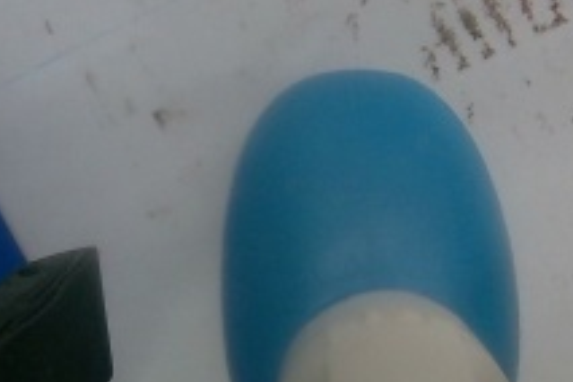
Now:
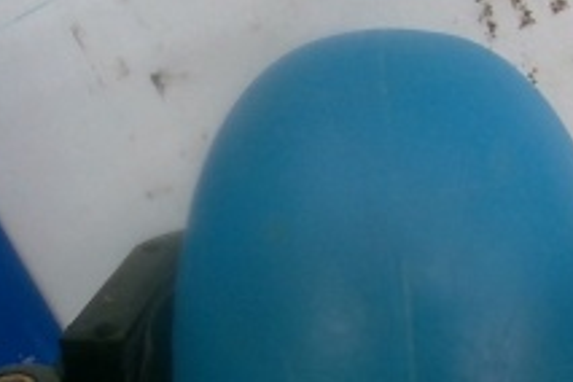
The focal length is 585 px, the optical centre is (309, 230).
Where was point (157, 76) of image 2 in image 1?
[158, 113]
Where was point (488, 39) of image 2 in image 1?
[433, 79]
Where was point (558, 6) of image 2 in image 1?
[487, 53]
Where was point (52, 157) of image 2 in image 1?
[66, 183]
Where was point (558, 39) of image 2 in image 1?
[489, 79]
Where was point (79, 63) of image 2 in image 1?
[92, 103]
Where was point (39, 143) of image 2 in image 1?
[54, 172]
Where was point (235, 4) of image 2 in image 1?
[225, 53]
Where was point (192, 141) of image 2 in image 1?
[188, 167]
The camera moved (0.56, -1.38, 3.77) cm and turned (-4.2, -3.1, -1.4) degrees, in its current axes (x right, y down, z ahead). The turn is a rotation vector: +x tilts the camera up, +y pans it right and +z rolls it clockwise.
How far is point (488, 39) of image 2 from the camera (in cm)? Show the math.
Same point in image 1: (433, 79)
Lens distortion: small
Without the rotation = (433, 79) rotated by (4.2, 3.1, 1.4) degrees = (474, 34)
Shift in x = 474 − 488 = -14 px
Pixels from centre = 474 − 309 = 165 px
Depth = (focal length × move right − pixels from centre × move ahead) ÷ shift = (585 × 0.56 − 165 × 3.77) ÷ (-14) = (327.6 − 622.05) ÷ (-14) = -294.45 ÷ (-14) = 21.0 cm
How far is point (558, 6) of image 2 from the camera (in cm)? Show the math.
Same point in image 1: (487, 53)
Lens distortion: small
Without the rotation = (487, 53) rotated by (4.2, 3.1, 1.4) degrees = (532, 6)
Shift in x = 532 − 558 = -26 px
Pixels from centre = 532 − 309 = 223 px
Depth = (focal length × move right − pixels from centre × move ahead) ÷ shift = (585 × 0.56 − 223 × 3.77) ÷ (-26) = (327.6 − 840.71) ÷ (-26) = -513.11 ÷ (-26) = 19.7 cm
